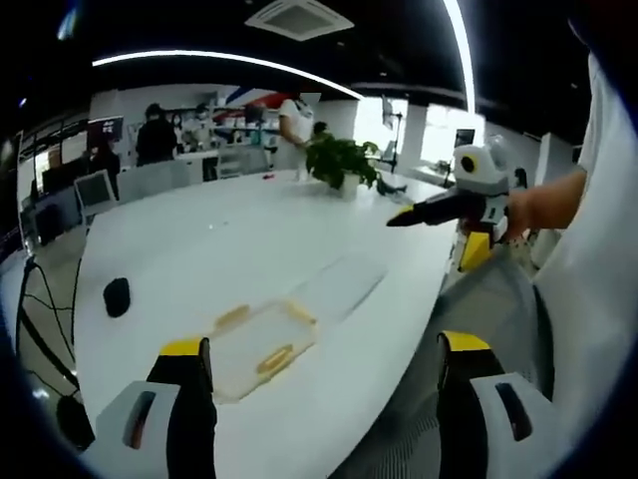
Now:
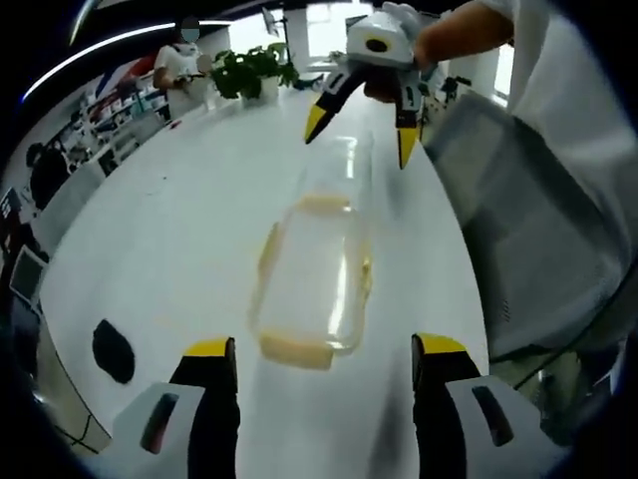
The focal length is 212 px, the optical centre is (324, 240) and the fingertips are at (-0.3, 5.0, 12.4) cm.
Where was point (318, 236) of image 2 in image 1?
[274, 331]
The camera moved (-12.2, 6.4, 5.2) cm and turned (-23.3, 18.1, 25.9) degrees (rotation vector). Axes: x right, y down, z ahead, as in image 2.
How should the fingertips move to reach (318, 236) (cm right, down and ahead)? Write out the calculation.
Same point in image 1: (274, 331)
Lens distortion: small
Corrected for the turn = (274, 331) rotated by (23.3, -18.1, -25.9) degrees = (234, 273)
Shift in x = 234 - 318 = -84 px
Pixels from centre = 234 - 324 = -90 px
Depth = (focal length · move right - pixels from centre · move ahead) / shift = (212 · (-12.2) - (-90) · 5.2) / (-84) = (-2586.4 - (-468)) / (-84) = -2118.4 / (-84) = 25.2 cm
Right of the camera = (x - centre x) · depth / focal length = (318 - 324) · 25.2 / 212 = -0.7 cm
Down from the camera = (y - centre y) · depth / focal length = (236 - 240) · 25.2 / 212 = -0.5 cm
Offset = (right, down, depth) - fingertips = (-0.7, -0.5, 25.2) - (-0.3, 5.0, 12.4) = (-0.4, -5.5, 12.8) cm
Between the fingers? no
